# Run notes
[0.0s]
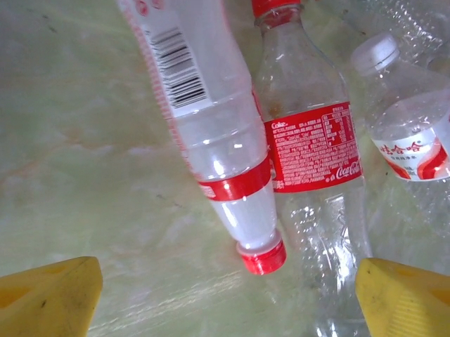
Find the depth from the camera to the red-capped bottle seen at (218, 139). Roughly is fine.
141 mm.

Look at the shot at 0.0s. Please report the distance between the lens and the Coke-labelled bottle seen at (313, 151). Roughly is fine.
156 mm.

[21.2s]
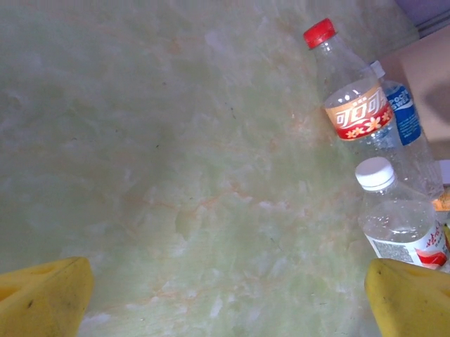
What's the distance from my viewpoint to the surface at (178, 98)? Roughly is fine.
204 mm.

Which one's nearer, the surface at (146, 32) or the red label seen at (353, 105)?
The surface at (146, 32).

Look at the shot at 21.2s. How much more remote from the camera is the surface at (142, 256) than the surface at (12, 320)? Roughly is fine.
107 mm.

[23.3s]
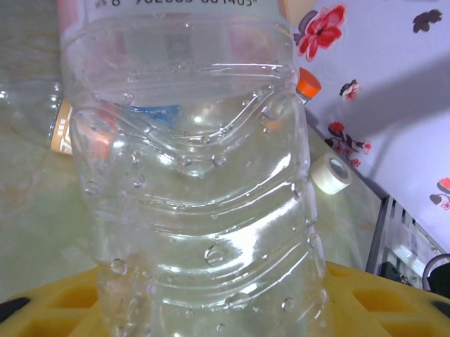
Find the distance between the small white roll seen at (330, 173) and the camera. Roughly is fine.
462 mm.

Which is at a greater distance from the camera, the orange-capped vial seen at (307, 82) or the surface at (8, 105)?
The orange-capped vial seen at (307, 82).

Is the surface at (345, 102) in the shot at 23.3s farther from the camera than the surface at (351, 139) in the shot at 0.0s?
Yes.

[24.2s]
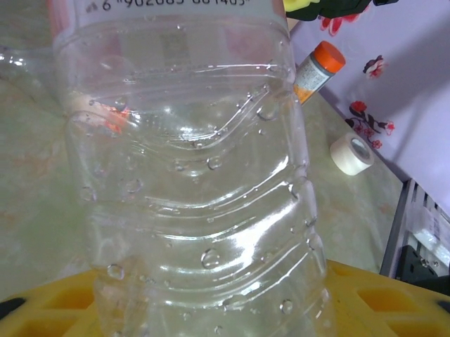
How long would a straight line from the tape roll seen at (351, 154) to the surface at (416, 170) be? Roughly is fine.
258 mm.

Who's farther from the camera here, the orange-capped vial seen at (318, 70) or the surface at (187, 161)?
The orange-capped vial seen at (318, 70).

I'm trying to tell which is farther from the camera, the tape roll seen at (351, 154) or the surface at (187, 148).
The tape roll seen at (351, 154).

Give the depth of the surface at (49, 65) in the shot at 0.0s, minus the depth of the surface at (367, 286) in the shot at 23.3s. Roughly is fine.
81 mm.

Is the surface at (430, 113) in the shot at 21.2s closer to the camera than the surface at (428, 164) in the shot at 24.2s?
Yes.

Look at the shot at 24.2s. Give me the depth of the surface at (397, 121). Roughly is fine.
573 mm.

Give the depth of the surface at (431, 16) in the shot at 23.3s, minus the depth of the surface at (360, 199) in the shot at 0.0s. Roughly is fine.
306 mm.

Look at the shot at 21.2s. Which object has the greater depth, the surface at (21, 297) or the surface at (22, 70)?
The surface at (22, 70).

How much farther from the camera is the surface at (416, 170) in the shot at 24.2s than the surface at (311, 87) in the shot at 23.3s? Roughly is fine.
157 mm.

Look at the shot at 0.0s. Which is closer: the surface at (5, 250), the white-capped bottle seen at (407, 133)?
The surface at (5, 250).

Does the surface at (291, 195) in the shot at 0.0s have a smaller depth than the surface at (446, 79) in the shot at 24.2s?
Yes.

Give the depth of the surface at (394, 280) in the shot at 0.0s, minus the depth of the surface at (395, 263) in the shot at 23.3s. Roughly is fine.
-390 mm.

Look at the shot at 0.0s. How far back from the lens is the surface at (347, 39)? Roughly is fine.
248 mm.

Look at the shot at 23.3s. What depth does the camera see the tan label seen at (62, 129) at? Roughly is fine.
232 mm.

